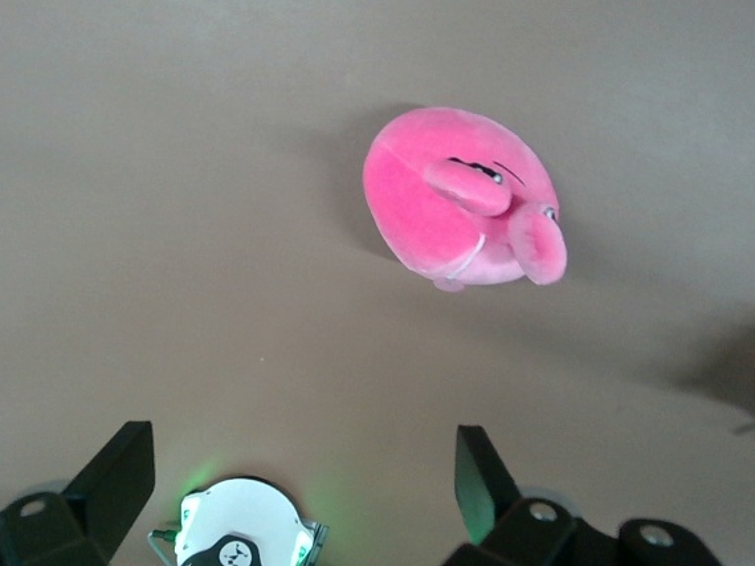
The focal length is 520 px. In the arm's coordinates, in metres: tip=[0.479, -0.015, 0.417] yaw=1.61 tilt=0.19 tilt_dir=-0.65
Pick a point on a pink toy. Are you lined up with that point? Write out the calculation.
Pink toy: pixel (461, 198)
Where the gripper would land: (374, 231)
Gap right in the picture: about 0.071 m
Gap up in the picture: about 0.057 m
Picture right, in the arm's axes = (cos(yaw), sin(yaw)) = (cos(1.61), sin(1.61)) = (-0.039, 0.999)
Picture up, in the arm's axes = (-sin(yaw), cos(yaw)) = (-0.999, -0.039)
Move = gap right * picture right + gap up * picture up = 0.071 * (-0.039, 0.999) + 0.057 * (-0.999, -0.039) = (-0.060, 0.069) m
Goal = tip + move = (0.479, -0.015) + (-0.060, 0.069) = (0.419, 0.054) m
Length of the move = sqrt((-0.060)^2 + 0.069^2) = 0.091 m
Lined up (within 0.02 m)? 0.091 >= 0.02, so no
